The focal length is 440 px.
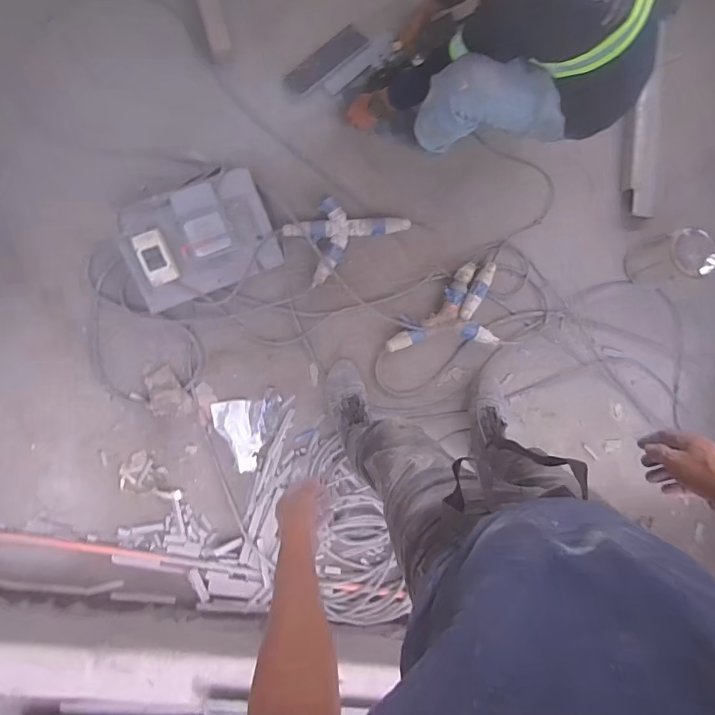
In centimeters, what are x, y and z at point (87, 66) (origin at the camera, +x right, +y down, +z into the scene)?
(-80.5, -87.0, 122.3)

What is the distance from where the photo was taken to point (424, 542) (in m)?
0.577

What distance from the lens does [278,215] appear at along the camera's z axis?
4.401 ft

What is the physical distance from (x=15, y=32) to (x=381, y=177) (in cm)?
115.9

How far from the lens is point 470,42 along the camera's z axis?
0.974 metres

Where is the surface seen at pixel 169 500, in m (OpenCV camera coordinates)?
(-0.582, 0.427, 1.457)

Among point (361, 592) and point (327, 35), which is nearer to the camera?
point (327, 35)

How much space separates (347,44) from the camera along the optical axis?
1245 mm

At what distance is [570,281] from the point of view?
149.2 cm

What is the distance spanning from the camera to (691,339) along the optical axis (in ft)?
5.125

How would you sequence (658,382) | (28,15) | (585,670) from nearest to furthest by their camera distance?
(585,670), (28,15), (658,382)

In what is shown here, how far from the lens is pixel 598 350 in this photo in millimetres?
1548

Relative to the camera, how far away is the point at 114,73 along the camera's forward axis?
1237 mm

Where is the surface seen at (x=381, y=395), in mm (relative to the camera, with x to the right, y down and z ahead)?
(76, 107, 1414)

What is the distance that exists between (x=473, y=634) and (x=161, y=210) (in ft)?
4.131

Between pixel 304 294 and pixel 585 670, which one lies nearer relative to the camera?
pixel 585 670

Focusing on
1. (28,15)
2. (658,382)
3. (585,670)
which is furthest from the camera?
(658,382)

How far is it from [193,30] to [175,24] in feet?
0.182

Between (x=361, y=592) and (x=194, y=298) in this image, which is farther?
(x=361, y=592)

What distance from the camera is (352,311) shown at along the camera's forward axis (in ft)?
4.533

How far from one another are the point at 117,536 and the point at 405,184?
1420 mm

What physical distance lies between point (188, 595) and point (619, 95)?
184.4 cm

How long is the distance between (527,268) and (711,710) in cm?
139.7
